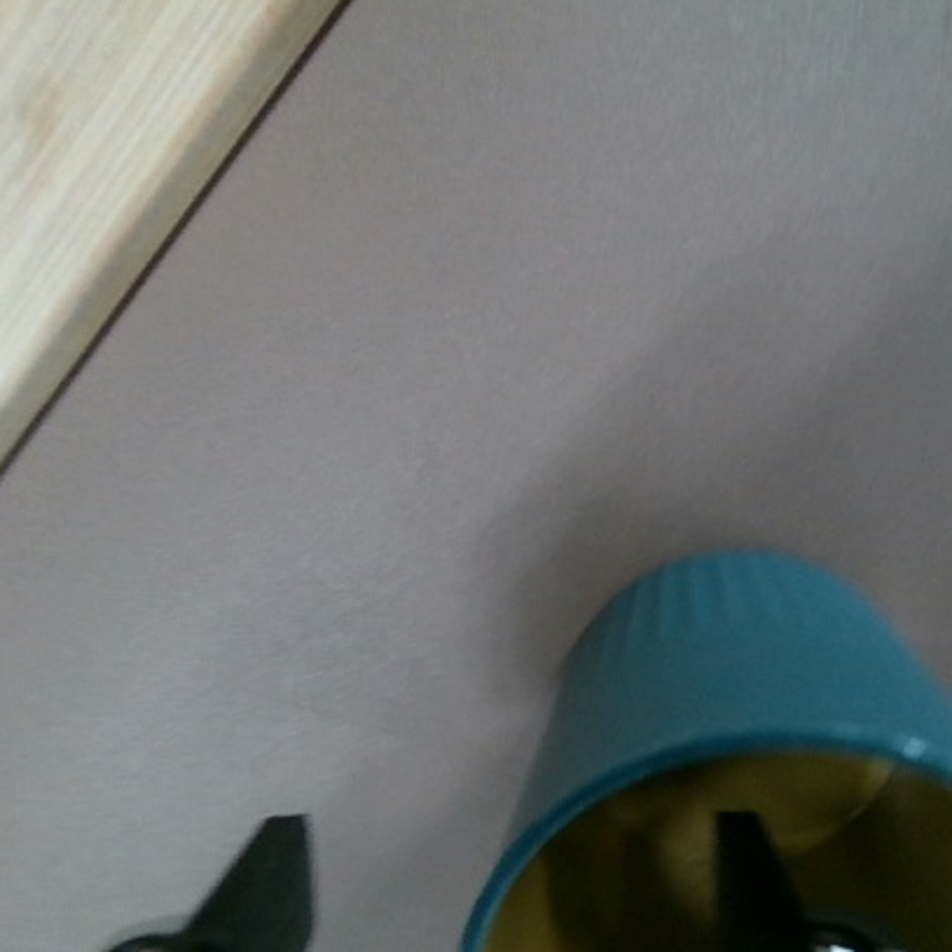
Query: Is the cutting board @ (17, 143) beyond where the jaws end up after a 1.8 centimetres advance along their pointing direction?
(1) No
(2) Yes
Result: 2
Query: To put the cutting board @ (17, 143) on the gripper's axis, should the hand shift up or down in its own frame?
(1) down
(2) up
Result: 2
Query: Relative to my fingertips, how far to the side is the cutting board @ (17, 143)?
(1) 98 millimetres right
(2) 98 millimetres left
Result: 2
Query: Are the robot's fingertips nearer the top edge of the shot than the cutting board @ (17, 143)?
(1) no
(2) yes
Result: 1
